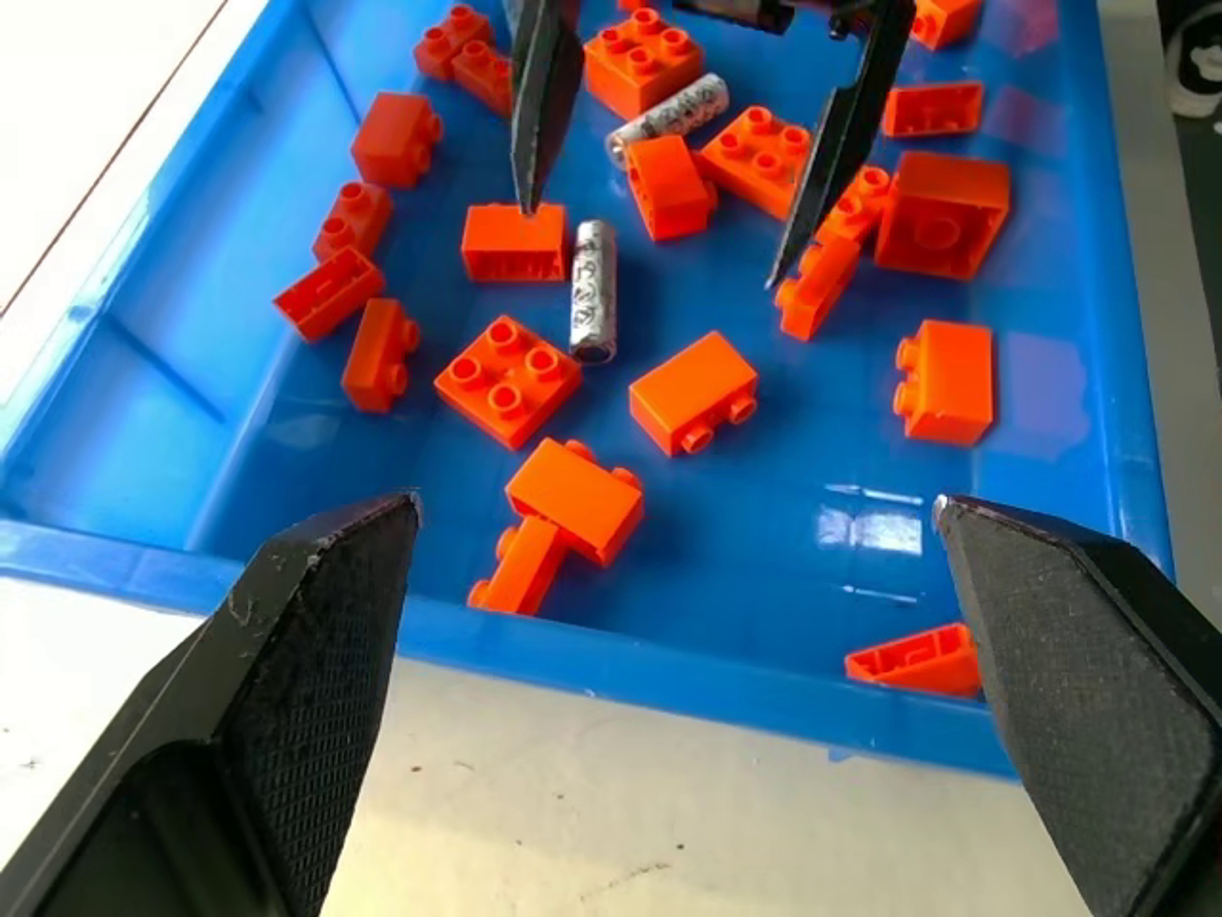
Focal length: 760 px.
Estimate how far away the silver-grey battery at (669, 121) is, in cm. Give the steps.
Real span ≈ 4.8 cm
Edges: (609, 158), (727, 86)
Span in the image = √((727 − 609)² + (158 − 86)²) = 138 px
Distance from the camera = focal length × real span ÷ span in the image = 760 × 4.8 ÷ 138 = 26.4 cm
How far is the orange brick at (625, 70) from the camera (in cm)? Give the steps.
Real span ≈ 3.6 cm
Edges: (593, 92), (682, 33)
Span in the image = √((682 − 593)² + (92 − 33)²) = 107 px
Distance from the camera = focal length × real span ÷ span in the image = 760 × 3.6 ÷ 107 = 25.6 cm
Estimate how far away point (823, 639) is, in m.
0.182
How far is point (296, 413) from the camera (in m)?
0.216
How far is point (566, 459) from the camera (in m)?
0.191
